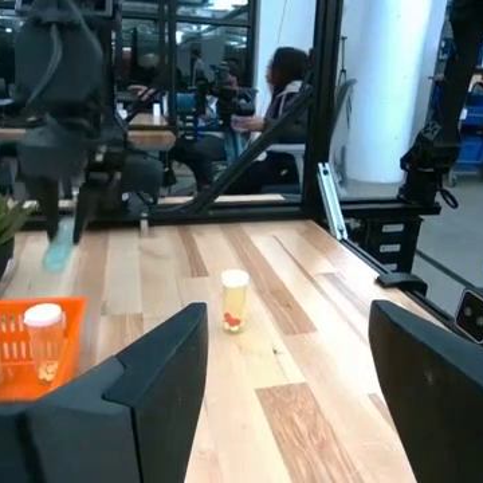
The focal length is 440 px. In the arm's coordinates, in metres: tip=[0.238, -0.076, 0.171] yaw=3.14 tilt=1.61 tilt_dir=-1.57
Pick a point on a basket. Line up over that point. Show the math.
Basket: pixel (23, 388)
Where the gripper would land: below the picture
Gap right in the picture ≈ -0.189 m
Gap up in the picture ≈ 0.200 m
Picture right, in the arm's axes = (cos(yaw), sin(yaw)) = (cos(3.14), sin(3.14)) = (-1.000, 0.002)
Picture up, in the arm's axes = (-sin(yaw), cos(yaw)) = (-0.002, -1.000)
Move = gap right × picture right + gap up × picture up = -0.189 × (-1.000, 0.002) + 0.200 × (-0.002, -1.000) = (0.189, -0.200) m
New position = tip + move = (0.238, -0.076) + (0.189, -0.200) = (0.427, -0.276) m
Distance to move = √(0.189² + (-0.200)²) = 0.275 m
Lined up before the move (within 0.02 m)? 0.275 ≥ 0.02, so no
